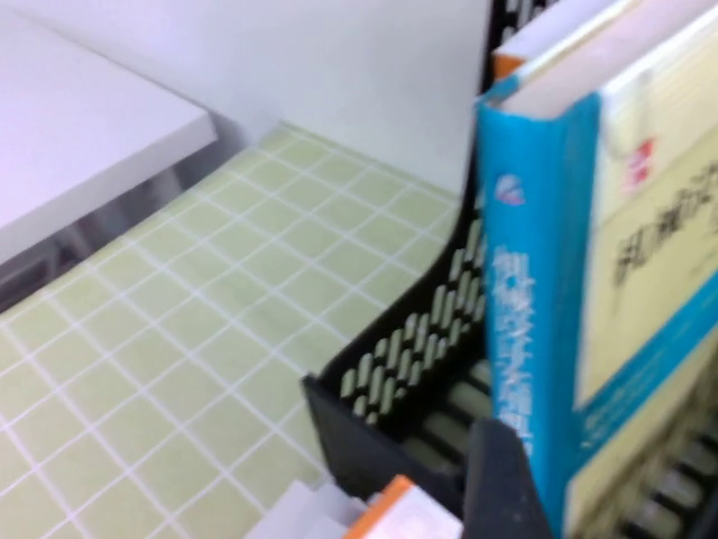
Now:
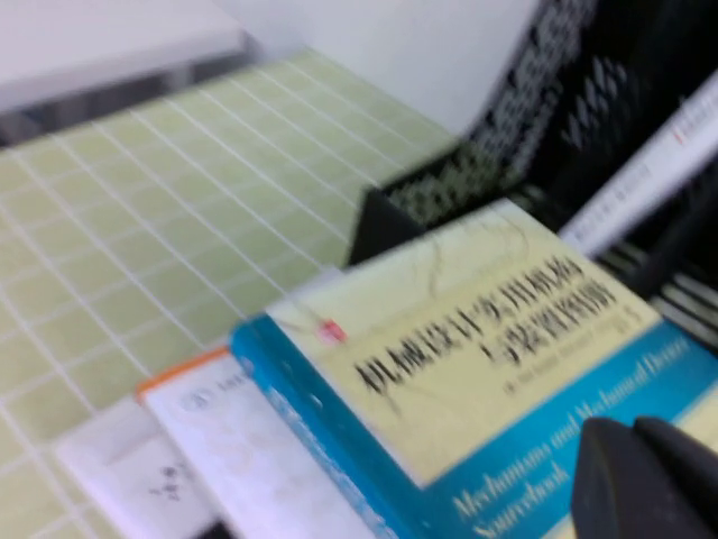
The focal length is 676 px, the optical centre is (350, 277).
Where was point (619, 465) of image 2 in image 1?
on the gripper
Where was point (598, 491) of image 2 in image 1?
on the gripper
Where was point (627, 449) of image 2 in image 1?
on the gripper
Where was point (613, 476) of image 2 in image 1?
on the gripper
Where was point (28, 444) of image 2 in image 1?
out of view
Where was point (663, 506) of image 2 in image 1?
on the gripper
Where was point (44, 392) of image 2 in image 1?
out of view
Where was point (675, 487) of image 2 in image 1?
on the gripper
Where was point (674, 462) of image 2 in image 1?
on the gripper
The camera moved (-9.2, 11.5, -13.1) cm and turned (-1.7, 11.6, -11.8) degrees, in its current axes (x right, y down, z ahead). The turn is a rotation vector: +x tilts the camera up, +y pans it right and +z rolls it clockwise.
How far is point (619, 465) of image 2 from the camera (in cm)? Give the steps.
Match in image 1: it moves with the camera, so can't triangulate
Estimated depth ≈ 9.4 cm
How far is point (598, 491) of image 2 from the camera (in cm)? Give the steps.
Match in image 1: it moves with the camera, so can't triangulate
Estimated depth ≈ 9.8 cm
